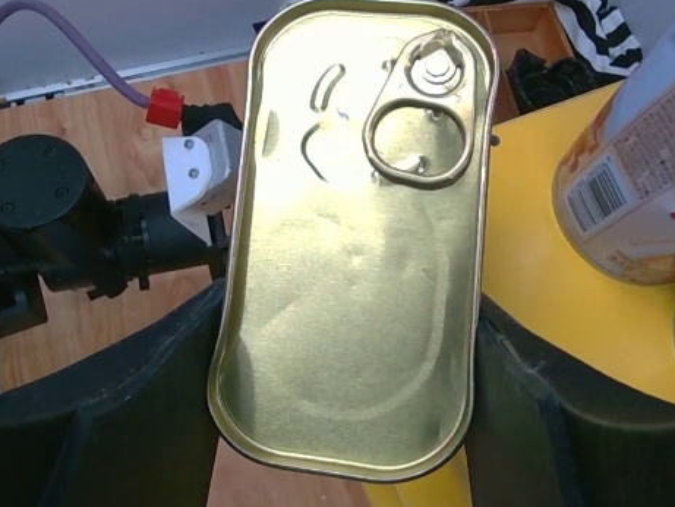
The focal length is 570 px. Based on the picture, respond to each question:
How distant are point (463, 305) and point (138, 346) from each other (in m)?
0.061

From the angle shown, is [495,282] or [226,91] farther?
[226,91]

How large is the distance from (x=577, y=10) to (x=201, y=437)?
68.6cm

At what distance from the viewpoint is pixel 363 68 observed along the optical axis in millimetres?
125

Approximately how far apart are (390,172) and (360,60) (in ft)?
0.090

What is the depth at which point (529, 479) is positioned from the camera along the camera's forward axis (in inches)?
2.94

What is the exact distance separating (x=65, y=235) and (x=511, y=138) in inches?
9.57

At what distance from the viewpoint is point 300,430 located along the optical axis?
0.370ft

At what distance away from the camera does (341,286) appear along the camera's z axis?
0.383 feet

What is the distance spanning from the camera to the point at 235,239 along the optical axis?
0.392 ft

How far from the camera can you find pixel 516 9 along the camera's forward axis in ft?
2.071

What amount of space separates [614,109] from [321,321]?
121 millimetres

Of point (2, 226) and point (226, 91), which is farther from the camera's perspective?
point (226, 91)

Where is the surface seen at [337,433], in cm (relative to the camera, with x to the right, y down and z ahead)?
(0.0, 3.4, 11.2)

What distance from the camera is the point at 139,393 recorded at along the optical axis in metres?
0.087

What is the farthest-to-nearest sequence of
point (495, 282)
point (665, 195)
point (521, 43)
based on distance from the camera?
point (521, 43) > point (495, 282) > point (665, 195)

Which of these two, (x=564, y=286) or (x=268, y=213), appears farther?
(x=564, y=286)

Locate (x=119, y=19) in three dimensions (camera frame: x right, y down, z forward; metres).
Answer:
(-0.233, -0.250, 0.605)

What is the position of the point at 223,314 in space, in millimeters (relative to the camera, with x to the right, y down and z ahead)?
(-23, 12, 119)

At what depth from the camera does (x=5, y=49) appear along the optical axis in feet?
1.963

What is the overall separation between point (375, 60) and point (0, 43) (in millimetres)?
612

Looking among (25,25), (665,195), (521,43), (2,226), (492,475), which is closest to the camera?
(492,475)

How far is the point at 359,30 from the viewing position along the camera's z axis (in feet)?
0.414
